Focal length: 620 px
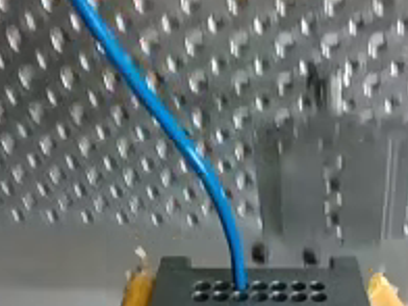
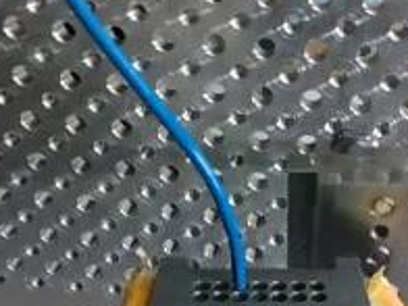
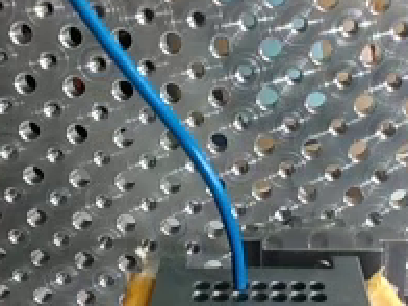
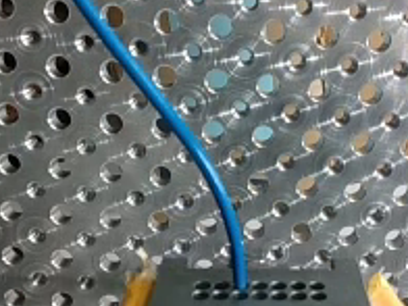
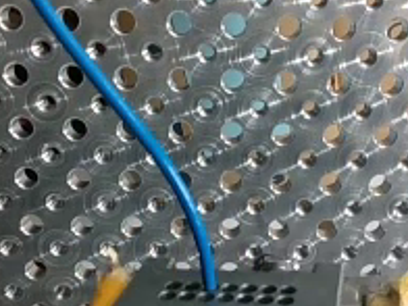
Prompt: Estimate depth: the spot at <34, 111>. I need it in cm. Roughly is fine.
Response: Its depth is about 28 cm.

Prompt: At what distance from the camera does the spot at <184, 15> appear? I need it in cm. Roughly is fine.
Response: Estimated at 27 cm.

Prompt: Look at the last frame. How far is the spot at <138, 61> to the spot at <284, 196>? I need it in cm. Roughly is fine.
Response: About 9 cm.

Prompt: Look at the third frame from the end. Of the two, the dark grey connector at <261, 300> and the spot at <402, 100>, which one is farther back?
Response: My answer is the spot at <402, 100>.

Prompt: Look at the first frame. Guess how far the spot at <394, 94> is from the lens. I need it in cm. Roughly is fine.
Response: Approximately 32 cm.

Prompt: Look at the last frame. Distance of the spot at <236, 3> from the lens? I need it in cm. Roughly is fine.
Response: Close to 26 cm.

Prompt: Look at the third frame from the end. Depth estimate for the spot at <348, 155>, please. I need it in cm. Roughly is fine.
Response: Close to 30 cm.

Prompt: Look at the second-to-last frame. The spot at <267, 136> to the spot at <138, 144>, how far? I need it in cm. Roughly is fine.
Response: Close to 6 cm.

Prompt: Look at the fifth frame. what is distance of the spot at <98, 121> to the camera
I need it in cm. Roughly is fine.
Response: Around 28 cm.

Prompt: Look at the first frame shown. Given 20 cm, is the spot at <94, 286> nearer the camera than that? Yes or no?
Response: no

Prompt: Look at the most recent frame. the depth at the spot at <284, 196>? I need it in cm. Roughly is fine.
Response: Its depth is about 29 cm.

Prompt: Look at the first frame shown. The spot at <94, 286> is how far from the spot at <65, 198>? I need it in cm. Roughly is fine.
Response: Looks like 8 cm.

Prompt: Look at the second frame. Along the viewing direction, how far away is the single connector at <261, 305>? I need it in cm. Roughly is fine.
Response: Its depth is about 12 cm.

